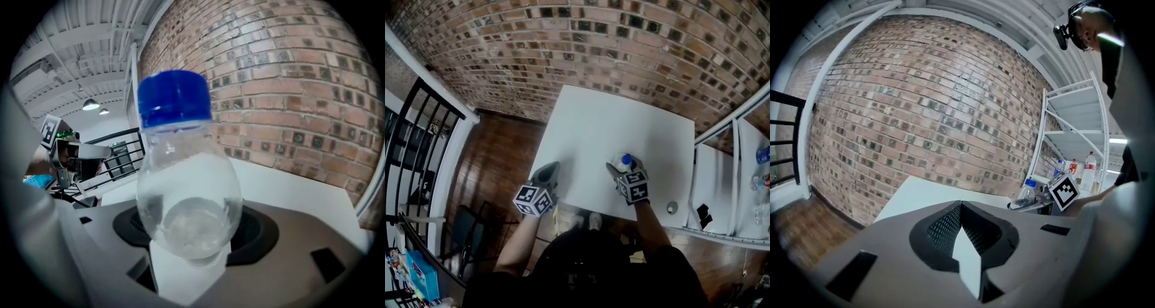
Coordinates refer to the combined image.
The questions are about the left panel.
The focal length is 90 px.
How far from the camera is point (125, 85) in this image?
2.561 m

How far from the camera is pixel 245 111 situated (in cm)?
35.3

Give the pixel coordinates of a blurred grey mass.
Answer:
(25, 241)

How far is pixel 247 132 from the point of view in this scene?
1.243 ft

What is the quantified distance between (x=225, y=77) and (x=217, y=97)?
0.105m

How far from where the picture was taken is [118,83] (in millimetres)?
2474

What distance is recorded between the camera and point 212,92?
0.442 meters

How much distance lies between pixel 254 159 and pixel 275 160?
98 mm

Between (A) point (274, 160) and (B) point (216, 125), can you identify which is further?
(B) point (216, 125)

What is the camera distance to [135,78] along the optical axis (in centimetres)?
115.8

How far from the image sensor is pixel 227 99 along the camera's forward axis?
15.53 inches

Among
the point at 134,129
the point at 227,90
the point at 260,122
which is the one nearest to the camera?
the point at 260,122

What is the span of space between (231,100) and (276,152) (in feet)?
1.027

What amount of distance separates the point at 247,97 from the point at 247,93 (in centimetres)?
1.6

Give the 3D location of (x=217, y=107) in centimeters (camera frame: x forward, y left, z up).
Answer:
(45.1, -14.1, 24.2)

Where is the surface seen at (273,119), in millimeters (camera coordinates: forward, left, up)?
(275, -324, 130)

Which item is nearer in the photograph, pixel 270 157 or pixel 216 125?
pixel 270 157

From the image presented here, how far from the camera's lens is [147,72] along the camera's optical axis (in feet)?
3.439
